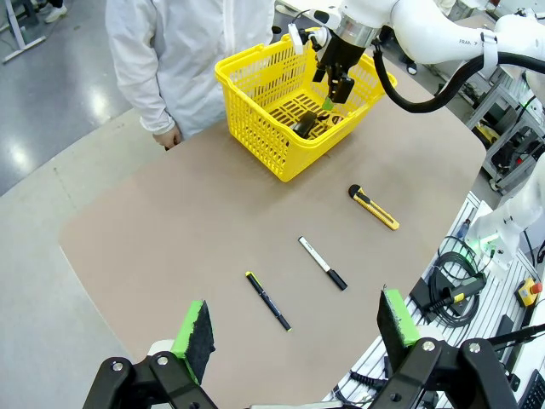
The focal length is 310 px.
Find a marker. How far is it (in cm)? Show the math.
Position in the image: (329, 272)
Edge pixels: (299, 237), (345, 288)
Span in pixels = √((345 − 299)² + (288 − 237)²) = 69 px
Real span ≈ 13.7 cm
Distance = focal length × real span ÷ span in pixels = 310 × 13.7 ÷ 69 = 61.6 cm
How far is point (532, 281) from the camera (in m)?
0.792
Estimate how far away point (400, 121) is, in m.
0.856
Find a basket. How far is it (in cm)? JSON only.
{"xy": [269, 89], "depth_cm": 71.4}
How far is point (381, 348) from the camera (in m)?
0.682
